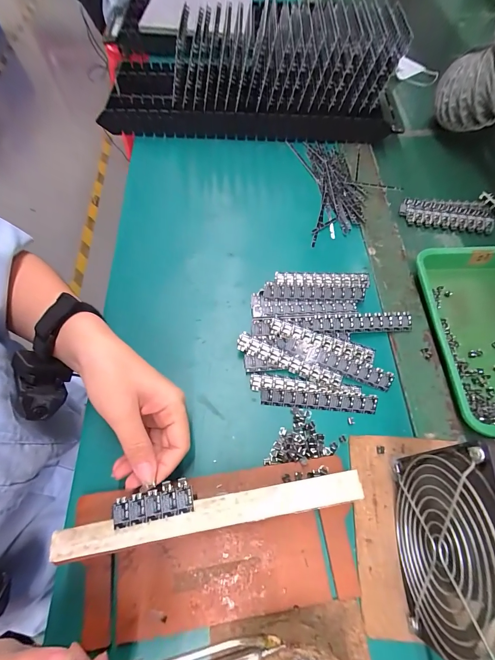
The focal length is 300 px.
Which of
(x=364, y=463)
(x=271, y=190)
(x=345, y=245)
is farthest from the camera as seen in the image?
(x=271, y=190)

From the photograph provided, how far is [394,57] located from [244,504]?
0.567 metres

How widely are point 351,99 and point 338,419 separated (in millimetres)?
462

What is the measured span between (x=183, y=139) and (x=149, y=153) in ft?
0.185

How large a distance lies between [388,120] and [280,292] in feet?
1.166

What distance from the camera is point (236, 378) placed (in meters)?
0.294

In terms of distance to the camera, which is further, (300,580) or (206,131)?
(206,131)

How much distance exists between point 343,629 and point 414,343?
0.845 feet

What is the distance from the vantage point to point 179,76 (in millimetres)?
441

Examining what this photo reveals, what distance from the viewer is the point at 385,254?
14.71 inches

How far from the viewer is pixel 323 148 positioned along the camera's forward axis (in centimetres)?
47.6

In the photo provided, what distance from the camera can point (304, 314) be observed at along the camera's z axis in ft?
1.025

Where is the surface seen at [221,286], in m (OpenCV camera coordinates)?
(-0.029, -0.046, 0.345)

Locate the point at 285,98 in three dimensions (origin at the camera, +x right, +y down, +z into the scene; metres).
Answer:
(0.056, -0.323, 0.460)

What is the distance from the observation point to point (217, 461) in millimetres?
253

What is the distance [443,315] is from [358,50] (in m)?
0.363

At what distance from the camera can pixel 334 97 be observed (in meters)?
0.460

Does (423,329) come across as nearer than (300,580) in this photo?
No

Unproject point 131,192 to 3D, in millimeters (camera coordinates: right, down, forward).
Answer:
(-150, -174, 413)

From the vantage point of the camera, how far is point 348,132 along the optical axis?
0.469 m

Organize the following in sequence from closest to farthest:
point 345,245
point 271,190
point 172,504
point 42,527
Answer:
point 172,504 → point 42,527 → point 345,245 → point 271,190

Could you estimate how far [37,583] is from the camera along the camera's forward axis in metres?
0.265

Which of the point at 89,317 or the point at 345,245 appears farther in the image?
the point at 345,245
